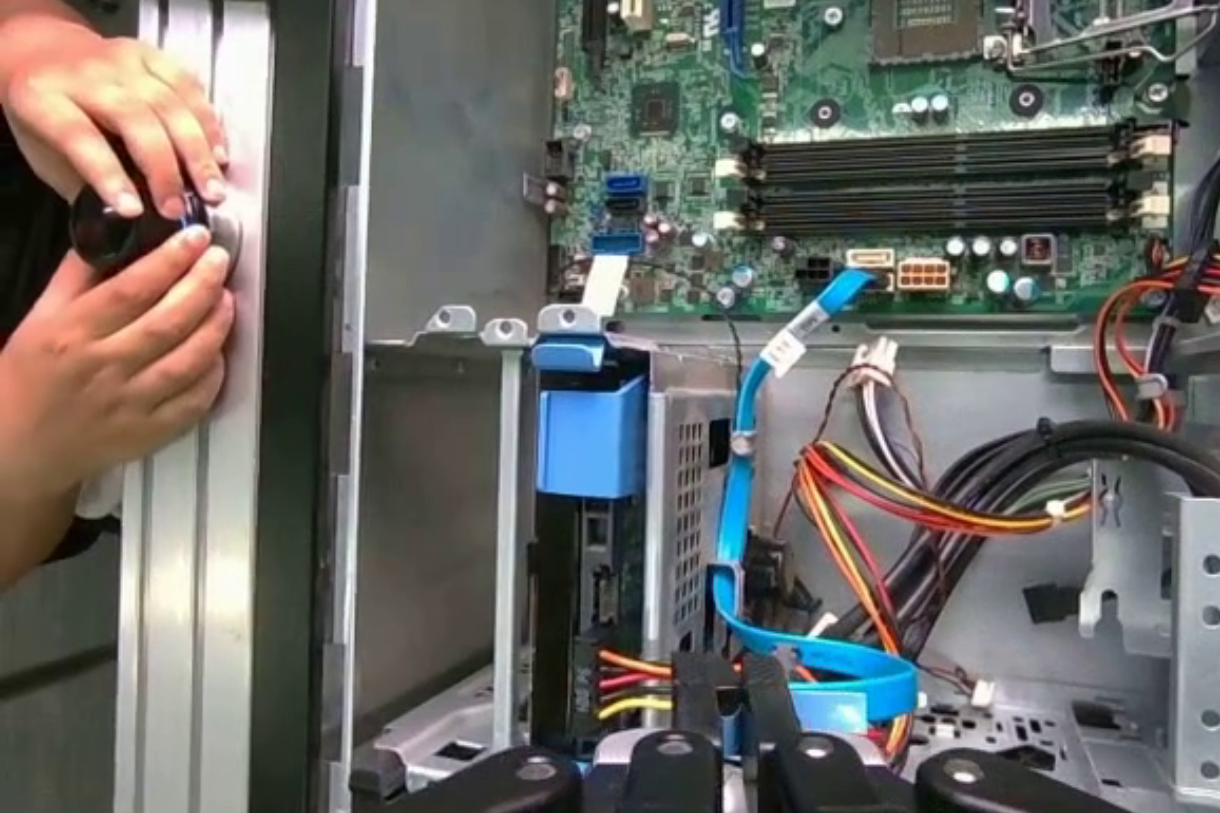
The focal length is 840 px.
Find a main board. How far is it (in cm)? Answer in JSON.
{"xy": [798, 98], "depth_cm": 34.0}
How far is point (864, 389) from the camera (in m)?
0.322
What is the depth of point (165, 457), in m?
0.461
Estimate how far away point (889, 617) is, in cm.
26.7
